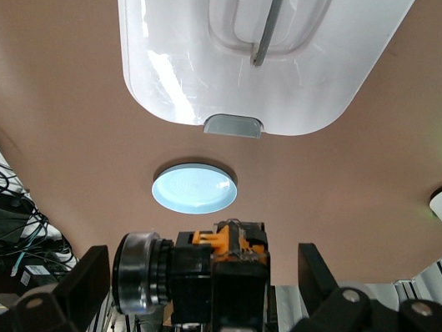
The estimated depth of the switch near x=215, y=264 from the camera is 14 cm.
